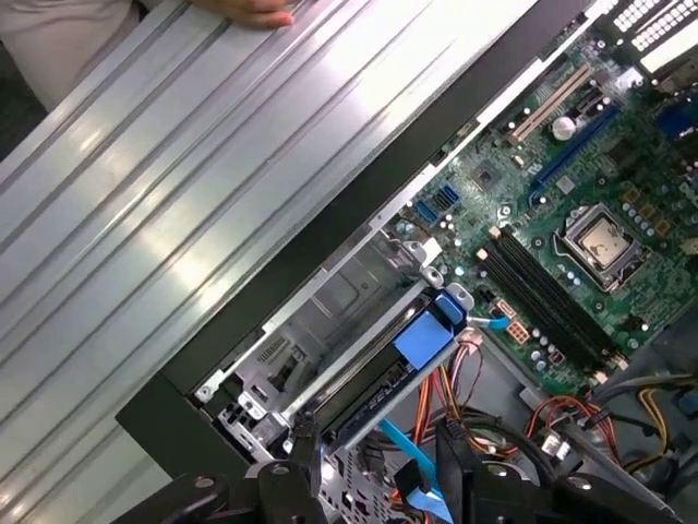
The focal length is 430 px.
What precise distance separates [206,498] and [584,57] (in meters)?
0.432

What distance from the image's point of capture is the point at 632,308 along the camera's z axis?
37.4 cm

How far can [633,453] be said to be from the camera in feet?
1.264

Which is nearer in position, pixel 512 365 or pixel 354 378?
pixel 354 378

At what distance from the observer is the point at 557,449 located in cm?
33.5

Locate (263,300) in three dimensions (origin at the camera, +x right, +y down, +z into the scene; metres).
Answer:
(-0.044, 0.017, 0.222)

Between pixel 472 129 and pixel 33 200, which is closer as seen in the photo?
pixel 472 129

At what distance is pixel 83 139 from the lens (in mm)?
403

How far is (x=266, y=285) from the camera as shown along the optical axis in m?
0.222

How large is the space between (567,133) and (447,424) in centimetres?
32.3

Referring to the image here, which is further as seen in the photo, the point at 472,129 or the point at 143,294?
the point at 143,294

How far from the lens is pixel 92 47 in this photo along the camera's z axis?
675 mm

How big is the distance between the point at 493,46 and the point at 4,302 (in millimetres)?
472

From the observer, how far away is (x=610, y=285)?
0.371 metres

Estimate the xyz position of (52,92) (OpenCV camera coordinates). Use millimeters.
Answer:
(-474, -280, 683)

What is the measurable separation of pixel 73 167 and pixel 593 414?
507mm

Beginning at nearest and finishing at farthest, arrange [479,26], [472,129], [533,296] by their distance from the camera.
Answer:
[472,129] < [533,296] < [479,26]

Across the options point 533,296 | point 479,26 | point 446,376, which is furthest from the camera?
point 479,26

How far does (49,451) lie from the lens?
0.414 metres

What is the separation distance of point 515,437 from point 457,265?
14.4cm

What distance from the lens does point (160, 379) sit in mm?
224

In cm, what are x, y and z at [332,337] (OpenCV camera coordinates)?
(-1.5, 6.5, 39.7)

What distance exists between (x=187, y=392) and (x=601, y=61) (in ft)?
1.370
